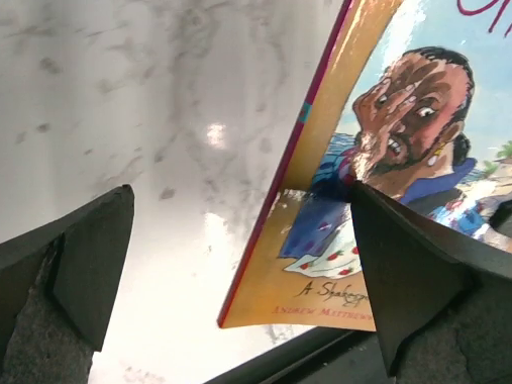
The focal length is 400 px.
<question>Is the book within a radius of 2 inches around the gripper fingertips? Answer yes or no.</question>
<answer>no</answer>
